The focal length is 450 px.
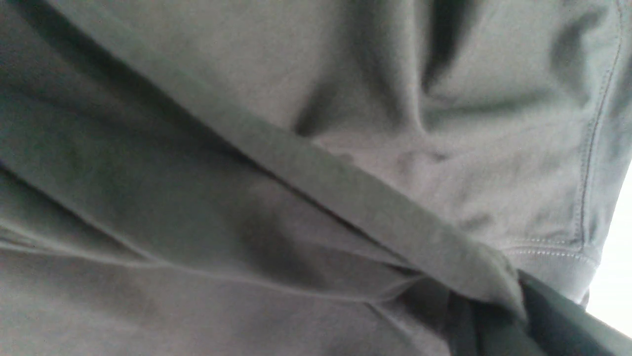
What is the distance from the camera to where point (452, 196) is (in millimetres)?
182

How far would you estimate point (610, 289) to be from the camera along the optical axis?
0.250 meters
